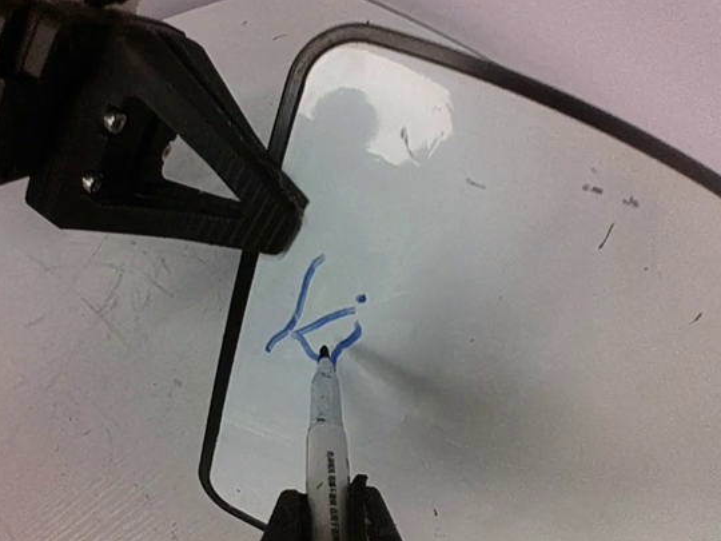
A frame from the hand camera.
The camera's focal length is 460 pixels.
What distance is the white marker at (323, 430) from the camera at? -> about 100mm
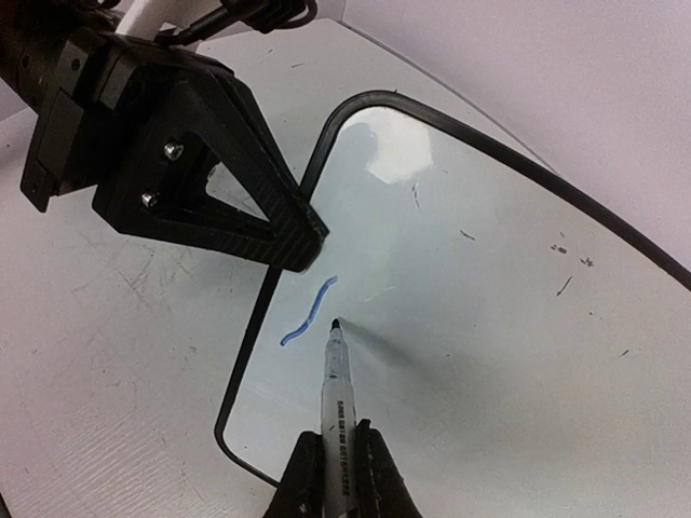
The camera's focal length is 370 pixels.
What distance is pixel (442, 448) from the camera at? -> about 148mm
